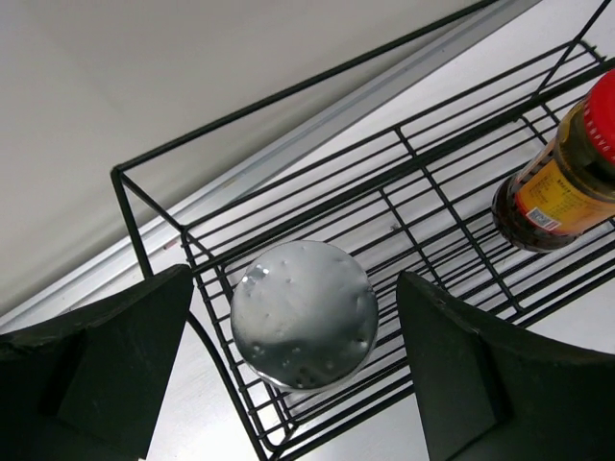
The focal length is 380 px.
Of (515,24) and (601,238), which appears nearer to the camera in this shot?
(601,238)

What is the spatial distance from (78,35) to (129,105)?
76 mm

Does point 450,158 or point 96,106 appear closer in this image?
point 96,106

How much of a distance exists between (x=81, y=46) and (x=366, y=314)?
0.920ft

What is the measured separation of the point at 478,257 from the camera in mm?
436

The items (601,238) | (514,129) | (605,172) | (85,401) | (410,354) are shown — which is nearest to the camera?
(85,401)

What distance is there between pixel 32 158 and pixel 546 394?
390mm

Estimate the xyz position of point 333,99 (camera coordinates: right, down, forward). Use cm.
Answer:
(3.7, -19.0, 53.2)

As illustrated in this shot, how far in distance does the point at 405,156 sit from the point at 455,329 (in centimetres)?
42.3

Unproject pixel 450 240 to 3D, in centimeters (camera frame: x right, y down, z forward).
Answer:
(16.9, 0.8, 44.7)

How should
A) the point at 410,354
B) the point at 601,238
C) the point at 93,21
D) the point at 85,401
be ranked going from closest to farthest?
1. the point at 85,401
2. the point at 410,354
3. the point at 93,21
4. the point at 601,238

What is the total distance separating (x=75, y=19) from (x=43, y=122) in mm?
91

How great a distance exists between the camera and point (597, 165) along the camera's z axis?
19.1cm

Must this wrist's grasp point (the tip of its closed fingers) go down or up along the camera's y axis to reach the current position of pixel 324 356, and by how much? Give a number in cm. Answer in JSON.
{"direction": "down", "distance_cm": 2.8}

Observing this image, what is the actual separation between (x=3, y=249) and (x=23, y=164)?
122 mm

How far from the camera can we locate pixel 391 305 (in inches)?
16.77

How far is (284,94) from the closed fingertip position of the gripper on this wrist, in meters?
0.135

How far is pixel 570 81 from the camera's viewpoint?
226 mm

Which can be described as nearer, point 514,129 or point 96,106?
point 96,106

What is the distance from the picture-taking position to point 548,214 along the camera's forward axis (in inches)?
9.60

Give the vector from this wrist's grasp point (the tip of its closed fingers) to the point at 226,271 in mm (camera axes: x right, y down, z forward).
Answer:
(-90, 28, 300)

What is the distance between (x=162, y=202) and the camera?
481 millimetres

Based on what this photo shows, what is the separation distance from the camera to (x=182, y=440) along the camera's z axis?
395 mm

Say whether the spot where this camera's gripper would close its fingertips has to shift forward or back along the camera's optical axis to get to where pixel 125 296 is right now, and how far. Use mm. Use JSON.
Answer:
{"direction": "back", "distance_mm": 42}

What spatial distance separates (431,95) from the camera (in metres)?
0.515

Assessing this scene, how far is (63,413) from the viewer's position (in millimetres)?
74

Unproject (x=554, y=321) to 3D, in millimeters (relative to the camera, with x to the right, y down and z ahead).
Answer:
(273, 96, 412)
